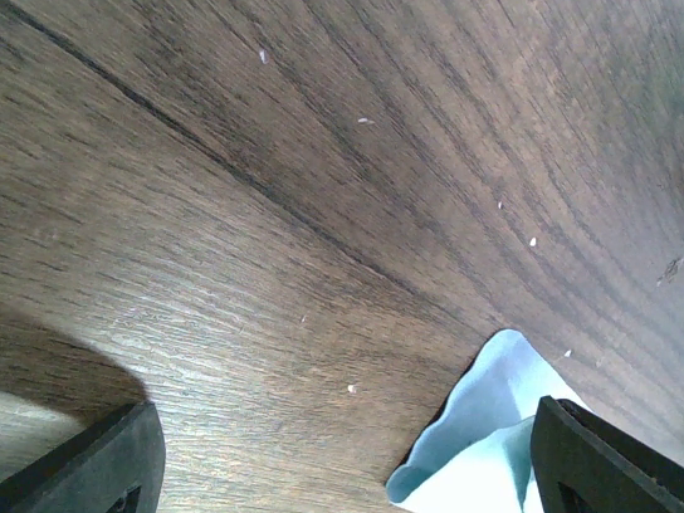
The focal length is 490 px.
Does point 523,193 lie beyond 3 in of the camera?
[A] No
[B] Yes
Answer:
[B]
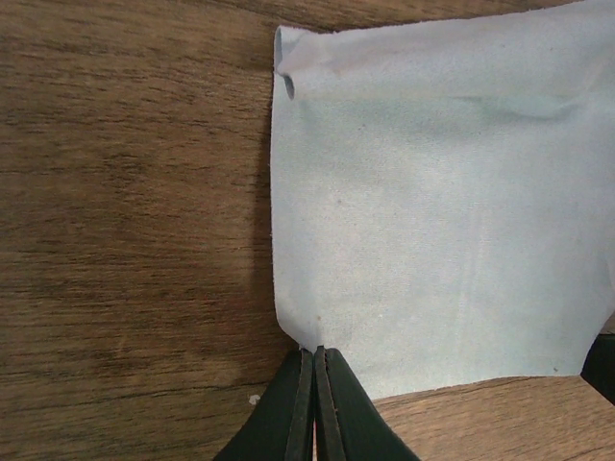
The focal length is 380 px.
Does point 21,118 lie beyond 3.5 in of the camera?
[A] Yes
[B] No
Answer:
[B]
